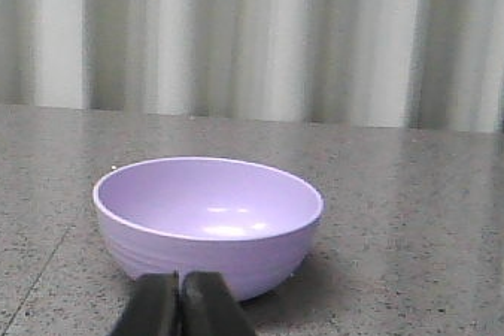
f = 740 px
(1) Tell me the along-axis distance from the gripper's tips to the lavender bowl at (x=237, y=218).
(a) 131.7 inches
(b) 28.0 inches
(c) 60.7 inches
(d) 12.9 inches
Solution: d
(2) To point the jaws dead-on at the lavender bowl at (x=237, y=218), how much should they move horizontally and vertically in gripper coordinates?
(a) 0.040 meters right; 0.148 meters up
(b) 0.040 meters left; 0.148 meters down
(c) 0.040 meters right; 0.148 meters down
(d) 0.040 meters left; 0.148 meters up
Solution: c
